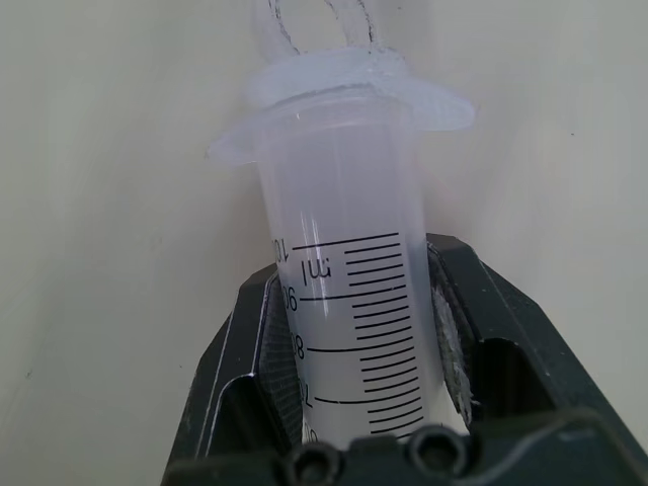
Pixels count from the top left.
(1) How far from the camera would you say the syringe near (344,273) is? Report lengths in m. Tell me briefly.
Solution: From the viewpoint of this photo, the syringe near (344,273) is 0.077 m away.
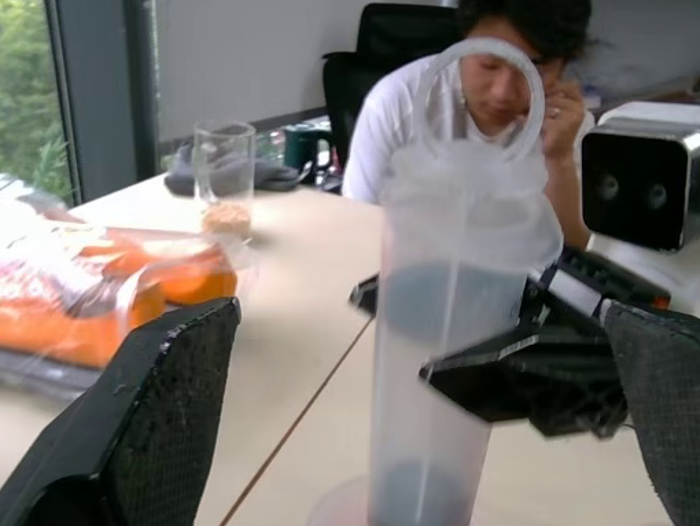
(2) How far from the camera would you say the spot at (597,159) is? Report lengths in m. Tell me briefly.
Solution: From the viewpoint of this photo, the spot at (597,159) is 0.184 m away.
